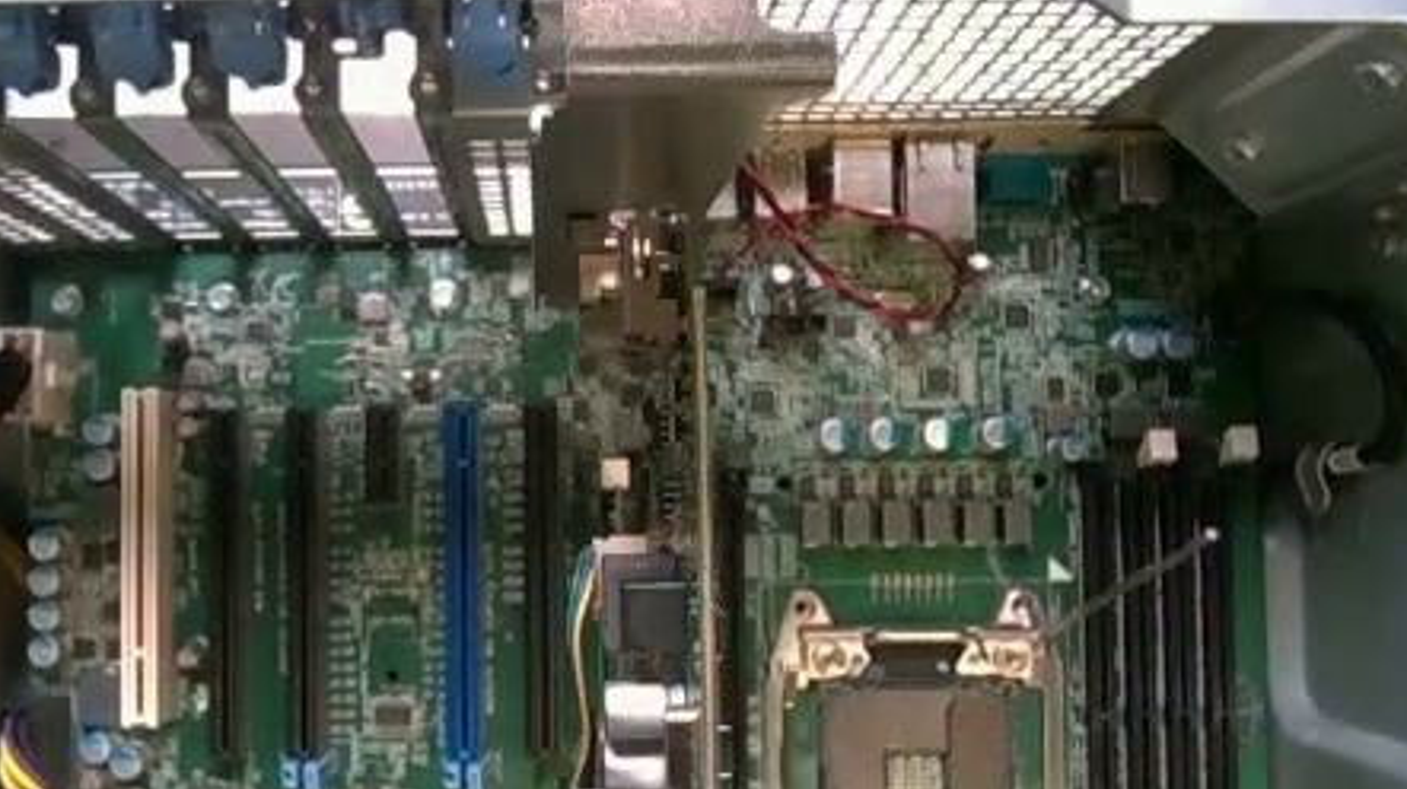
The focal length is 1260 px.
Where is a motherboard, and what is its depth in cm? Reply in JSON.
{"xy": [361, 551], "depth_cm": 32.9}
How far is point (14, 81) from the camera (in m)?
0.215
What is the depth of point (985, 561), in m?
0.324
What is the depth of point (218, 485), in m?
0.328
